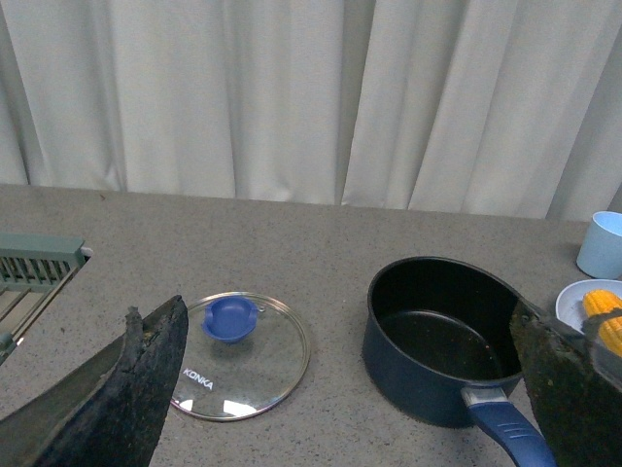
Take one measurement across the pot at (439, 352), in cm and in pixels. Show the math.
Actual size ~ 16.2 cm
Edge pixels: (439, 425), (504, 284)
Size in the image = sqrt((504 - 439)**2 + (425 - 284)**2) = 155 px
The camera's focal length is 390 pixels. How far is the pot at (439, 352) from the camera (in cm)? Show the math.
Distance = focal length * actual size / size in the image = 390 * 16.2 / 155 = 40.8 cm
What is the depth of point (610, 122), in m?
0.635
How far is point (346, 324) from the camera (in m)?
0.474
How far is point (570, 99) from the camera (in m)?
0.605
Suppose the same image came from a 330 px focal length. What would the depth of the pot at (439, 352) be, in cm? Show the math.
Distance = focal length * actual size / size in the image = 330 * 16.2 / 155 = 34.5 cm
